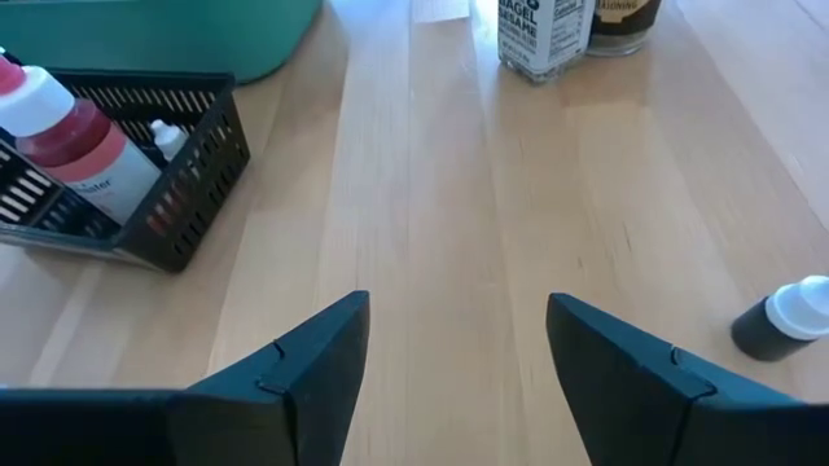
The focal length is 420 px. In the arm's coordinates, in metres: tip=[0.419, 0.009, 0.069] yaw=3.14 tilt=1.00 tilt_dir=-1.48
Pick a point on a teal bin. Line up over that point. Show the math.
Teal bin: at (202, 36)
Going straight down, the gripper lands at: (470, 394)
Error right in the image: about -0.153 m
Error up in the image: about 0.215 m
Image right, in the arm's axes = (cos(yaw), sin(yaw)) = (cos(3.14), sin(3.14)) = (-1.000, 0.002)
Image up, in the arm's axes = (-sin(yaw), cos(yaw)) = (-0.002, -1.000)
Move = error right * image right + error up * image up = -0.153 * (-1.000, 0.002) + 0.215 * (-0.002, -1.000) = (0.153, -0.215) m
New position = tip + move = (0.419, 0.009) + (0.153, -0.215) = (0.572, -0.206) m
Length of the move = sqrt(0.153^2 + (-0.215)^2) = 0.264 m
Lined up to begin with (within 0.02 m)? 0.264 >= 0.02, so no
